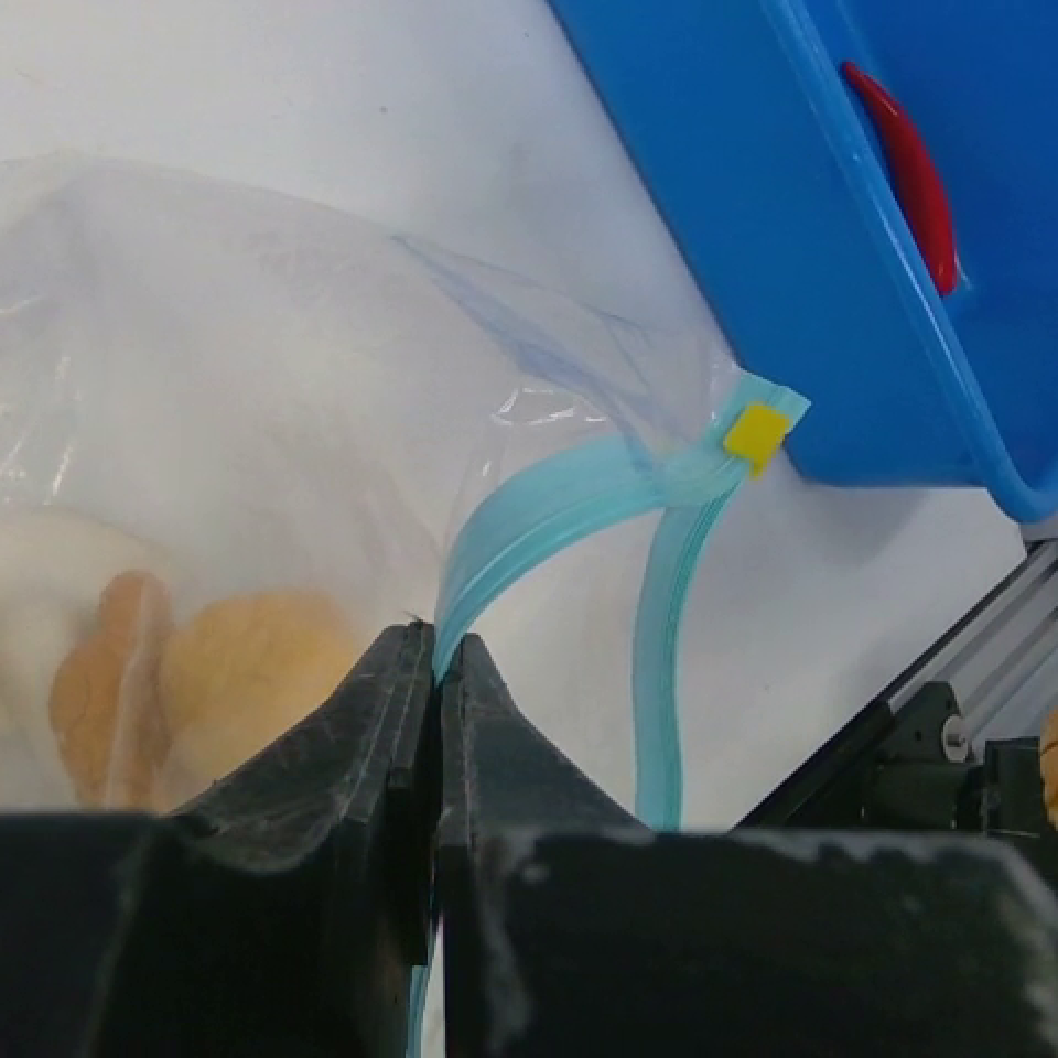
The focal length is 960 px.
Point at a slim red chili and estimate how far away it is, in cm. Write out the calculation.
Location: (909, 159)
Edge pixels: (870, 76), (958, 280)
Size in the image = √((958 - 870)² + (280 - 76)²) = 222 px
Real size ≈ 14.2 cm
Distance = focal length · real size / size in the image = 960 · 14.2 / 222 = 61.4 cm
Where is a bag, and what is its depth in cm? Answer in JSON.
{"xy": [124, 463], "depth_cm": 33.5}
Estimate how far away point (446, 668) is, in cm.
12.8
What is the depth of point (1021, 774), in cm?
45.0
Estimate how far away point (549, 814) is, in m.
0.08
